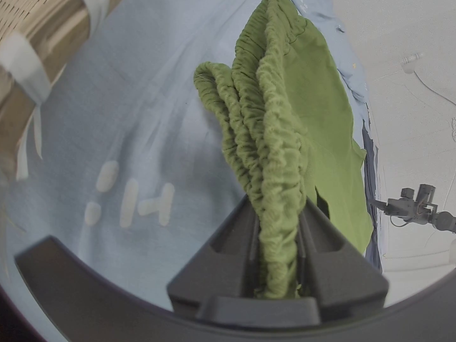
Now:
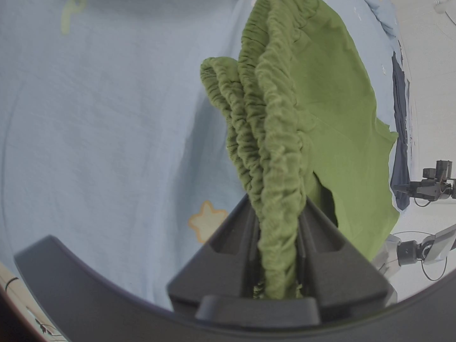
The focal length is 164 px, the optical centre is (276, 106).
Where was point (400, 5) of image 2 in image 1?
[368, 63]
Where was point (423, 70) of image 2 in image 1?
[392, 134]
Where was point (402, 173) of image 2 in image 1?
[373, 260]
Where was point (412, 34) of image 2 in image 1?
[380, 96]
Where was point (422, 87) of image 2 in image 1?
[390, 153]
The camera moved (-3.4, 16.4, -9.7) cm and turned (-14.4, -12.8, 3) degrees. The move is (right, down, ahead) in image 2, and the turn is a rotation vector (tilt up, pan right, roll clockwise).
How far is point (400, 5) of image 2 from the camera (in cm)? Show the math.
Match in image 1: (368, 63)
Lens distortion: too large to triangulate
Depth by eye ≈ 110.9 cm
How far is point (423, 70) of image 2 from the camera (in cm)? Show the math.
Match in image 1: (392, 134)
Lens distortion: too large to triangulate
Depth by eye ≈ 83.4 cm
